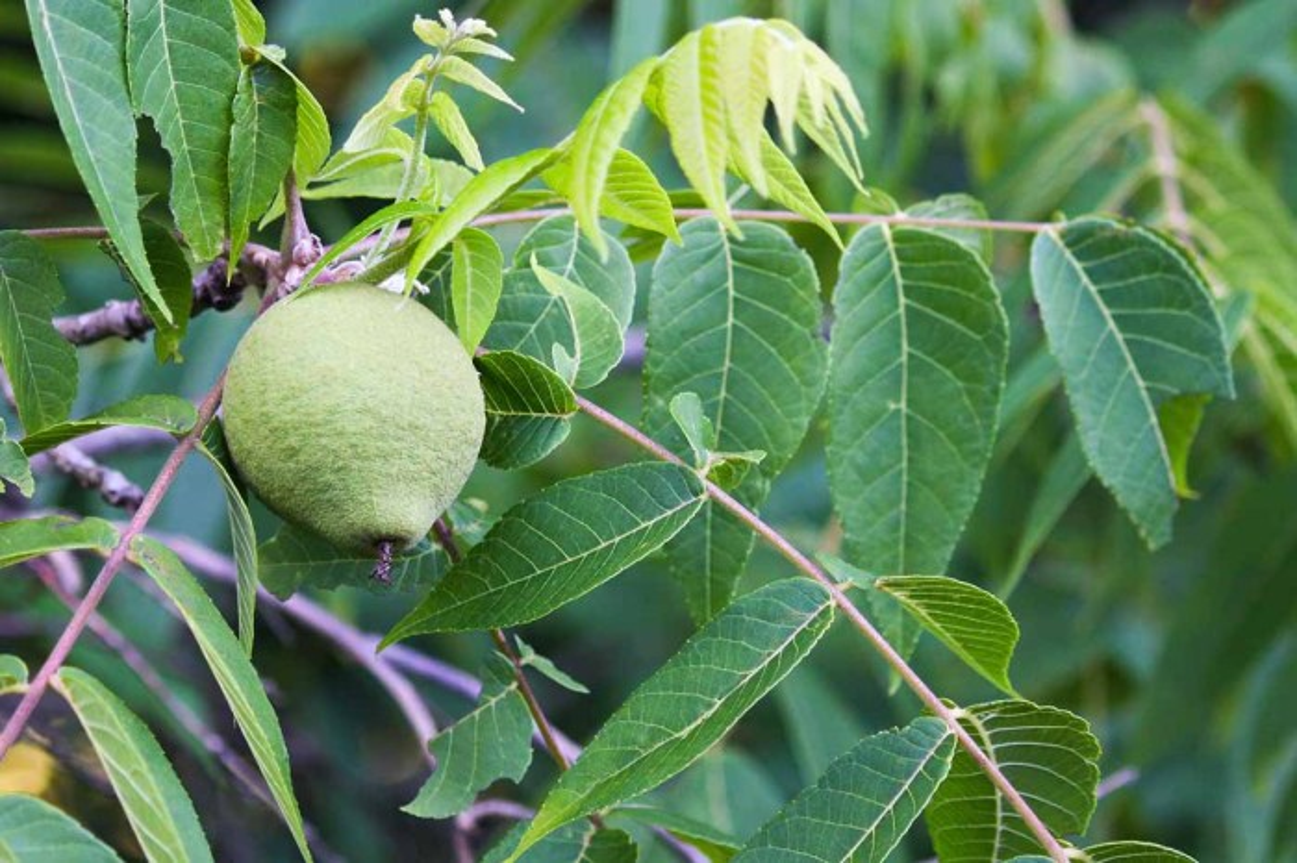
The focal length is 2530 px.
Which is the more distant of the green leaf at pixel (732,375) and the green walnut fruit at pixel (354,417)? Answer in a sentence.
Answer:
In this photo, of the green leaf at pixel (732,375) and the green walnut fruit at pixel (354,417), the more distant one is the green leaf.
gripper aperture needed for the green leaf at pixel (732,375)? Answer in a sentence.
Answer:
A gripper closing on the green leaf at pixel (732,375) needs an opening of about 3.7 centimetres.
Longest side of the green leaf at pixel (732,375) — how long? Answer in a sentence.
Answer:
From one end to the other, the green leaf at pixel (732,375) is roughly 8.5 centimetres.
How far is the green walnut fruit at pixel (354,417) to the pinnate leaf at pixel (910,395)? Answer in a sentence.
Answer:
The real-world distance between the green walnut fruit at pixel (354,417) and the pinnate leaf at pixel (910,395) is approximately 14.7 centimetres.
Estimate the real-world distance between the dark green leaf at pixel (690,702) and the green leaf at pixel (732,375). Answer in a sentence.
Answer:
The vector from the dark green leaf at pixel (690,702) to the green leaf at pixel (732,375) has a length of 9.7 centimetres.
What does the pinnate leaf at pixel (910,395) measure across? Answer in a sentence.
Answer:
The breadth of the pinnate leaf at pixel (910,395) is about 3.7 centimetres.
